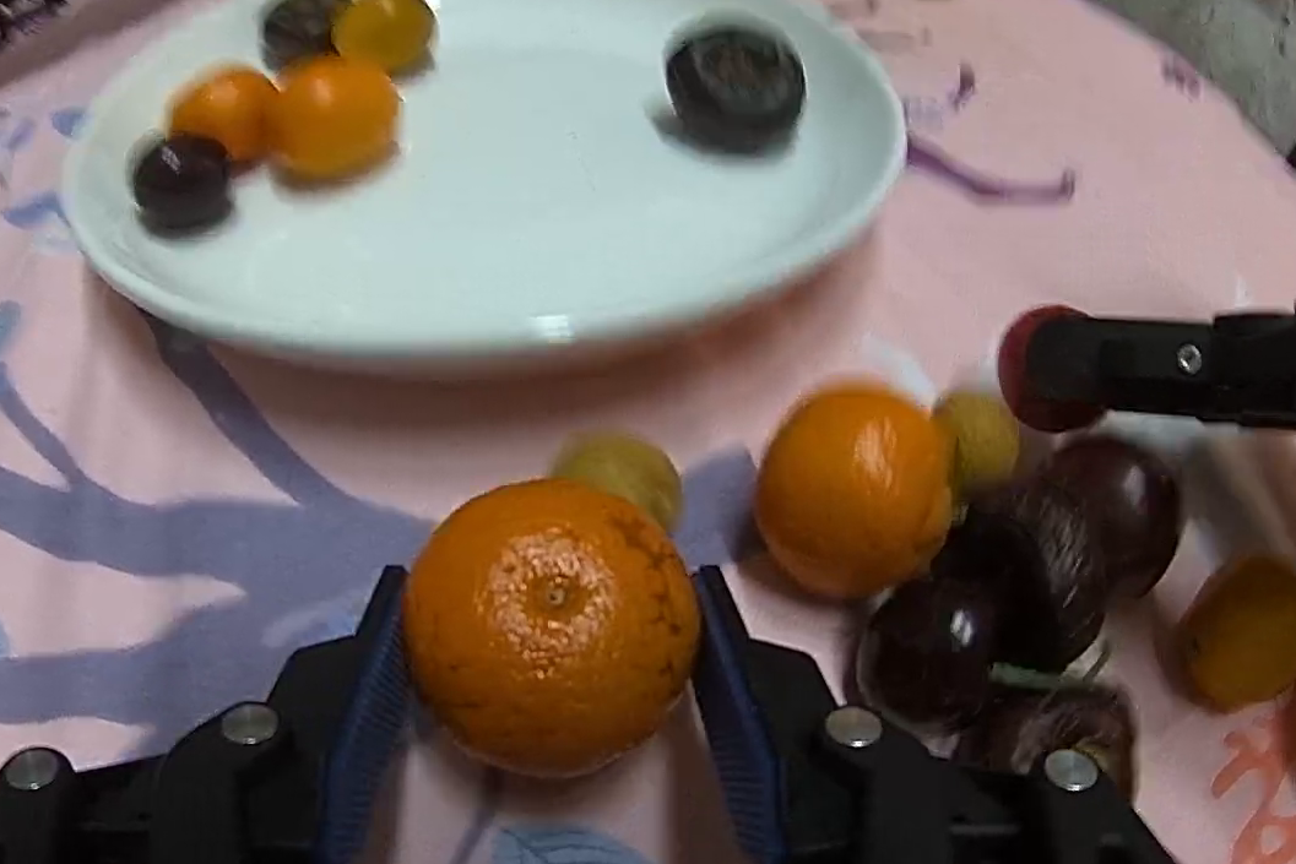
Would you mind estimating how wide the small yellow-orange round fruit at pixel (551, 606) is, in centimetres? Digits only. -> 4.2
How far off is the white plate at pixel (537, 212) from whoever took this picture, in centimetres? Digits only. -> 20.5
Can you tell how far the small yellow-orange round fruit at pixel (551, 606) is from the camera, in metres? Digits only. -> 0.097
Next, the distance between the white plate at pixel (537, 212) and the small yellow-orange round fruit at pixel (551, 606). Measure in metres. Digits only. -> 0.133
